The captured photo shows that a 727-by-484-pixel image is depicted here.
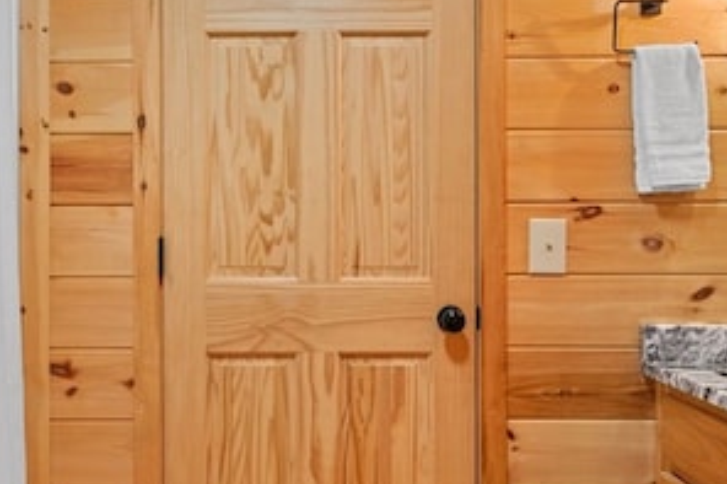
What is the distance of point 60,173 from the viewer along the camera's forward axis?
77.8 inches

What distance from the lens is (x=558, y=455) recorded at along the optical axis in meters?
2.05

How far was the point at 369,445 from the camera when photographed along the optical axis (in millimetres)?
2029

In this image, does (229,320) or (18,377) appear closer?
(18,377)

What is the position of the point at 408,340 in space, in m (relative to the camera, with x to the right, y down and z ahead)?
(0.11, 0.24, 2.03)

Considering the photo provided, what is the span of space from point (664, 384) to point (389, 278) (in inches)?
27.0

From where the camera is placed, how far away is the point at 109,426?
6.52ft

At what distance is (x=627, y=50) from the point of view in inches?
80.0

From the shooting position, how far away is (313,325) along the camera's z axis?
2.02m

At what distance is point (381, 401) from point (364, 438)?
0.33 ft

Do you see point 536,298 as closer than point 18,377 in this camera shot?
No

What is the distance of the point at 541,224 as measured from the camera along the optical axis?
2.03 m

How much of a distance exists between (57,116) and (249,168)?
0.49 metres

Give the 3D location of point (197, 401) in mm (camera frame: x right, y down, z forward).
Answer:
(-415, 397, 2005)

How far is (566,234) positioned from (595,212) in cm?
9

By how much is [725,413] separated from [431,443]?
67 cm

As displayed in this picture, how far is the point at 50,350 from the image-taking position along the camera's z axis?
6.48 feet

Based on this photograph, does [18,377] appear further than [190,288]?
No

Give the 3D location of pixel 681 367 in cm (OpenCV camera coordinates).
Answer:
(76, 30, 202)

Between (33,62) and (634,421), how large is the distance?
1.72m

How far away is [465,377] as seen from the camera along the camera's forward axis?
6.71 ft
